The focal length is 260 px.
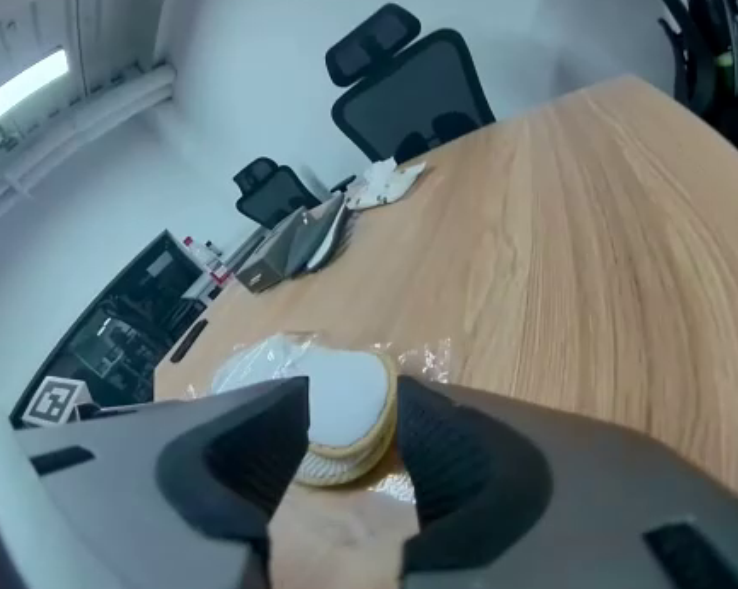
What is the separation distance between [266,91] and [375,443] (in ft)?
6.650

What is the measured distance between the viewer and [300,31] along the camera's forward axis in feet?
3.117

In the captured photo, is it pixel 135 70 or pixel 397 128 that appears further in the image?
pixel 135 70

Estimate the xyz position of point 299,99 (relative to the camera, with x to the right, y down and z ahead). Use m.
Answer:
(-0.438, -1.244, 1.333)

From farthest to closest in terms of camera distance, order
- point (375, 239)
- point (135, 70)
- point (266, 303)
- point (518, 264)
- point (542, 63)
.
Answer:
point (135, 70) → point (542, 63) → point (266, 303) → point (375, 239) → point (518, 264)

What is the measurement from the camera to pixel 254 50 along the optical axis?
1116mm

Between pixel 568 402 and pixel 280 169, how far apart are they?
197.7 centimetres

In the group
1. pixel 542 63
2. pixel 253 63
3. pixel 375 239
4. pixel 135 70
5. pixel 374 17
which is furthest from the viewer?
pixel 135 70

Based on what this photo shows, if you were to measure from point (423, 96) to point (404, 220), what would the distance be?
2.182 ft

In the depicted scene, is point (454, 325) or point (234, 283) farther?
point (234, 283)

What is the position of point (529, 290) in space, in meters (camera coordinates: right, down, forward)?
(0.114, -0.001, 0.171)

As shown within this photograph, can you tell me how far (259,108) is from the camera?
1.491 m

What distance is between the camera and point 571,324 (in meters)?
0.136

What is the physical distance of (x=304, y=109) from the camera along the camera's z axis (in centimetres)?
138.7

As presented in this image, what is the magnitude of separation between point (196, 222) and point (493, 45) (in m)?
2.931

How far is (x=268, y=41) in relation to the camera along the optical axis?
3.437 ft

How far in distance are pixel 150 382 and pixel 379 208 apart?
308.6 cm

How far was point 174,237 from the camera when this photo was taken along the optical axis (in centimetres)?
228.4

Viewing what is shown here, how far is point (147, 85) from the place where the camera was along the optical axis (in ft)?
4.521

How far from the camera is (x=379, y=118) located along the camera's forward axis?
2.597ft

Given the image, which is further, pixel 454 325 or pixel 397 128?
pixel 397 128

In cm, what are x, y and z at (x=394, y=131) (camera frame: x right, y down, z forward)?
(9.9, -57.3, 80.6)

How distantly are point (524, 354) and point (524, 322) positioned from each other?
24 mm
